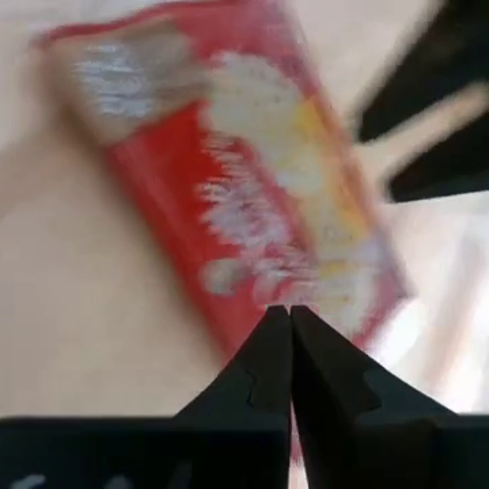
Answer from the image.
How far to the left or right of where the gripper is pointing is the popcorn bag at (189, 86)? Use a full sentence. The TCP must translate sideways to align with the popcorn bag at (189, 86), by 31 mm to the left.
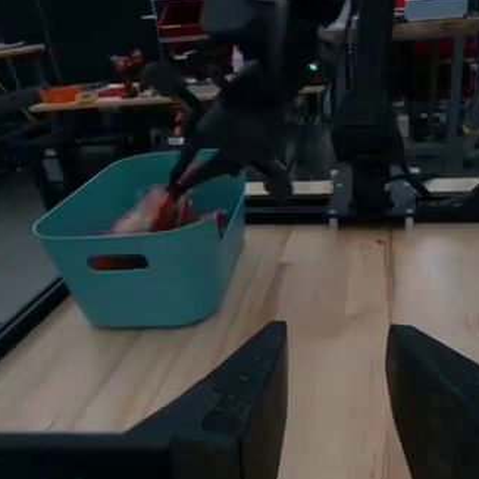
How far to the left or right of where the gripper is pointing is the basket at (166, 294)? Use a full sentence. The TCP must translate sideways to align with the basket at (166, 294), by 146 mm to the left.
